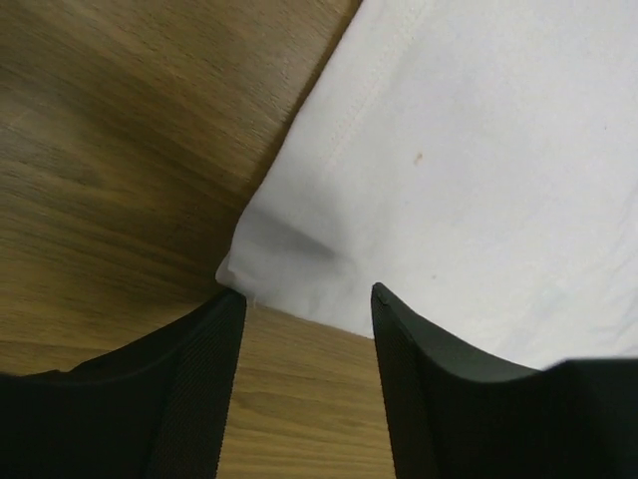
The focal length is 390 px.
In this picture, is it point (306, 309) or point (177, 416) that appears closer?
point (177, 416)

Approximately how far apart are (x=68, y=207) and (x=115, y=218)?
0.042ft

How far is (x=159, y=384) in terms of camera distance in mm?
75

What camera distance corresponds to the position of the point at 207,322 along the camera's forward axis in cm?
10.6

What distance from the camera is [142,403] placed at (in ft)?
0.223

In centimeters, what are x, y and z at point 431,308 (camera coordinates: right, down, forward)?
(5.5, 3.2, 19.6)

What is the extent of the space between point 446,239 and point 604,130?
3.66 inches

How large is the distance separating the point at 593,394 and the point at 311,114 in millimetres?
114

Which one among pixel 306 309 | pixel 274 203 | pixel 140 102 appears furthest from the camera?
pixel 306 309

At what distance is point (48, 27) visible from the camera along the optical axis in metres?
0.095

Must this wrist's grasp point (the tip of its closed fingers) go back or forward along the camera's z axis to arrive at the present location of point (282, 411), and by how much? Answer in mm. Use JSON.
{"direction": "forward", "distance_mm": 43}

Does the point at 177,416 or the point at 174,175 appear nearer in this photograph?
the point at 177,416

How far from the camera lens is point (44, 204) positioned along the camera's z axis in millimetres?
112

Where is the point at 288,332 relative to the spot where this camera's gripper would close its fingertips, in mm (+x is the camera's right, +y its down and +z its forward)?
(-8, 20, 20)

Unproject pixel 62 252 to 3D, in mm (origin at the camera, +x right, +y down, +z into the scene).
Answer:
(-80, 3, 120)

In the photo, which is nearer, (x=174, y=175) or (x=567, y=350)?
(x=174, y=175)

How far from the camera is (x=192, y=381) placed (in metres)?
0.093

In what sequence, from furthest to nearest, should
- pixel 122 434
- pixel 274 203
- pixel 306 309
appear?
1. pixel 306 309
2. pixel 274 203
3. pixel 122 434

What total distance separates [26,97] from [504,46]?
15.4cm

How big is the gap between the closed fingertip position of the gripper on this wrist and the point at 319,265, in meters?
0.015

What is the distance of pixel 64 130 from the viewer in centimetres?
10.6

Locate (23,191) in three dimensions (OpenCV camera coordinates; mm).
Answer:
(-84, -15, 108)

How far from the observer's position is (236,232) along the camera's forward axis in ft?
0.454

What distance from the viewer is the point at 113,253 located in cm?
12.6

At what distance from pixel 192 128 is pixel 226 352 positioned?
70 mm

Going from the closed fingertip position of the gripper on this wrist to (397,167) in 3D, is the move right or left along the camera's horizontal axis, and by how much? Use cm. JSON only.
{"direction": "right", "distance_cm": 3.5}

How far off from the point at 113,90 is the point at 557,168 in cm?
18.5
